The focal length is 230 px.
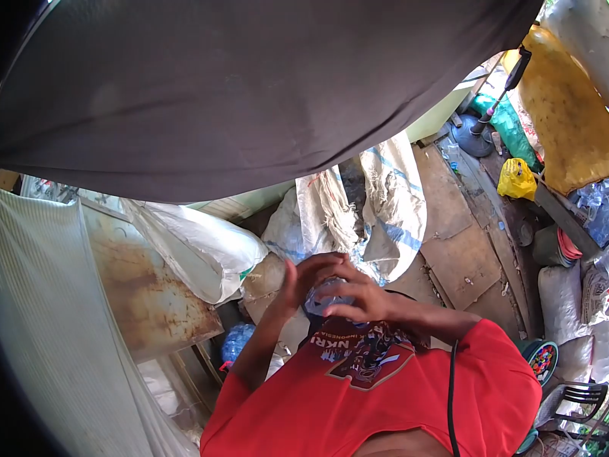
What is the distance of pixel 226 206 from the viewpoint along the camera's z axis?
122.1cm

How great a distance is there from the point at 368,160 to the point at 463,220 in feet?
3.02

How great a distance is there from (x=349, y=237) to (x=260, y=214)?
782 mm

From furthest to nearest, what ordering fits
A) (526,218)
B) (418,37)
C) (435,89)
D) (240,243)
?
1. (526,218)
2. (240,243)
3. (435,89)
4. (418,37)

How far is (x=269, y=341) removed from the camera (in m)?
0.37

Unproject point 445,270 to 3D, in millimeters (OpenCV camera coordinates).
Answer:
(896, 285, 1292)

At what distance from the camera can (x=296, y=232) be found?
129.7 centimetres

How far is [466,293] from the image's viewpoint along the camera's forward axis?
1215 millimetres

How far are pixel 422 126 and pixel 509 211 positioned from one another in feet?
3.09

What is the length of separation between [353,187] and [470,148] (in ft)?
3.42

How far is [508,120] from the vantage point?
113.3 cm

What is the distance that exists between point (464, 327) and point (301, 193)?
2.524 feet

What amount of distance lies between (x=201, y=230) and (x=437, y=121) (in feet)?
4.95

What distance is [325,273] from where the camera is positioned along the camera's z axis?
0.35 m

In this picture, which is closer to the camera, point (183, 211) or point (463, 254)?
point (183, 211)

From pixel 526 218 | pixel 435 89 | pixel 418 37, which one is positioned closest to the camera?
pixel 418 37

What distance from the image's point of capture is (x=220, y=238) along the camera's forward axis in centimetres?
95.3

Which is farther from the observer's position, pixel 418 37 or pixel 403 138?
pixel 403 138

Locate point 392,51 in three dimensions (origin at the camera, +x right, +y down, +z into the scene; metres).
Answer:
(0.245, -0.532, 0.515)

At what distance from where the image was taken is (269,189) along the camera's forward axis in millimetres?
1349

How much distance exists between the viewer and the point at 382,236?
1.11 m

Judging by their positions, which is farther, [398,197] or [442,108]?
[442,108]

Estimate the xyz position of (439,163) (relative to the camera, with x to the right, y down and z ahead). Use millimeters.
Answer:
(937, -451, 1390)
